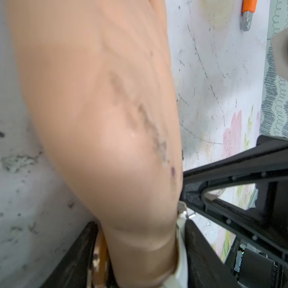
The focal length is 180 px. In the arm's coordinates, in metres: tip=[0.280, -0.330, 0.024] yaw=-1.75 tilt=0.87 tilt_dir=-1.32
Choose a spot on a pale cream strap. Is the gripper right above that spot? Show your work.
Pale cream strap: at (183, 261)
Where the gripper would land: (123, 220)
Error right in the image ≈ -0.005 m, after correcting for the viewing angle (in raw pixels, the point is right of the landing spot)
Error up in the image ≈ 0.003 m
Image right, in the arm's axes = (cos(yaw), sin(yaw)) = (cos(-1.75), sin(-1.75)) = (-0.178, -0.984)
Image up, in the arm's axes = (-sin(yaw), cos(yaw)) = (0.984, -0.178)
Move = error right × image right + error up × image up = -0.005 × (-0.178, -0.984) + 0.003 × (0.984, -0.178) = (0.004, 0.004) m
Goal = tip + move = (0.280, -0.330) + (0.004, 0.004) = (0.284, -0.326) m
Distance to move = √(0.004² + 0.004²) = 0.006 m
Lined up (within 0.02 m)? 0.006 < 0.02, so yes
